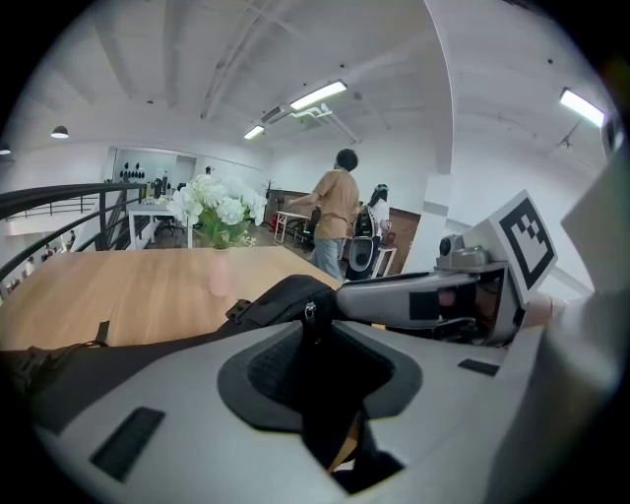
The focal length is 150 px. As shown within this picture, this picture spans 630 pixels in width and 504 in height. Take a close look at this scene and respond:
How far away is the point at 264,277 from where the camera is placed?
19.51 inches

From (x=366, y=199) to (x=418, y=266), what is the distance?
64.25 inches

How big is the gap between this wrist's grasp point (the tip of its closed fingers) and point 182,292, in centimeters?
39.8

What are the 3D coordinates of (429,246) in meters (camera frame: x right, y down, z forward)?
(1.848, -0.056, 2.045)

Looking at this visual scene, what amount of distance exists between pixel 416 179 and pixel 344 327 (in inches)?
118.43

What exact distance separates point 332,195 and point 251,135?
4.152m

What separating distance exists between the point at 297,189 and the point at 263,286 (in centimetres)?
410.0

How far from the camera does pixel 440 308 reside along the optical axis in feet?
0.248

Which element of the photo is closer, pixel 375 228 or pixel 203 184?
pixel 203 184

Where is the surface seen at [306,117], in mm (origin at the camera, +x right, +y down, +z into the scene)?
(-186, -2982, 2678)

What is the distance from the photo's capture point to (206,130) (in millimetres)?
3276

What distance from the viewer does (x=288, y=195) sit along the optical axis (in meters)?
4.238

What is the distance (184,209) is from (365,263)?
6.214ft

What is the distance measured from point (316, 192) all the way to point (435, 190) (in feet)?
6.388

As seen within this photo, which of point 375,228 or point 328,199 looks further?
point 375,228

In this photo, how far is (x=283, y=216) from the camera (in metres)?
3.837

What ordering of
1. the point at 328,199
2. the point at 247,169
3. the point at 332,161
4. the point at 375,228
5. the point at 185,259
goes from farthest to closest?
the point at 247,169
the point at 332,161
the point at 375,228
the point at 328,199
the point at 185,259

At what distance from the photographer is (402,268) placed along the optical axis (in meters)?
2.495

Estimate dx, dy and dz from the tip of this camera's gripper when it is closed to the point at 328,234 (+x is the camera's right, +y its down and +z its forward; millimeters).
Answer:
(112, -191, 1213)

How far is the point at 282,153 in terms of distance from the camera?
4.437 m

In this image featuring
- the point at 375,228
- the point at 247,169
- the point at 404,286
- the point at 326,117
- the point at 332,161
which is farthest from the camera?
the point at 247,169

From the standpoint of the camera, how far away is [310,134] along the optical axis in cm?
352.5

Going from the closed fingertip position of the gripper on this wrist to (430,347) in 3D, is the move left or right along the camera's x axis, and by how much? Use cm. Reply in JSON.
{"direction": "right", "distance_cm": 4.7}

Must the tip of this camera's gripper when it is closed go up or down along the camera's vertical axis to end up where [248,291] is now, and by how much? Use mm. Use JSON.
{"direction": "down", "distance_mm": 66}

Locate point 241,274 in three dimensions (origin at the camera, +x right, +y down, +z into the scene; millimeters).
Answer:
(-250, 83, 474)

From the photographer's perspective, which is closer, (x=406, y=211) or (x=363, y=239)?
(x=363, y=239)

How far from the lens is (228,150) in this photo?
397.8 cm
